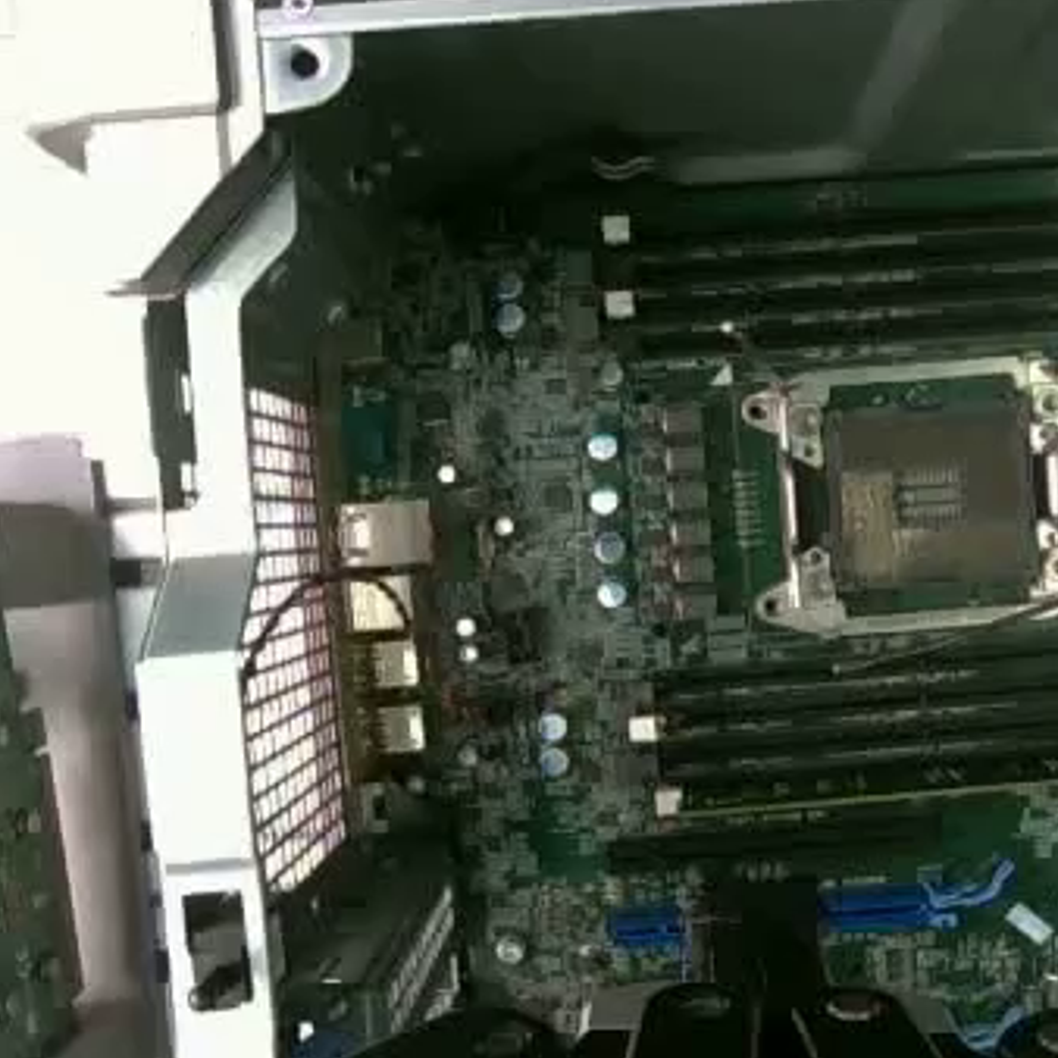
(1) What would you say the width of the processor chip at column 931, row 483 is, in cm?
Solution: I'd say 5.8 cm.
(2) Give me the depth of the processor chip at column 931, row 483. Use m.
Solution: Roughly 0.353 m.
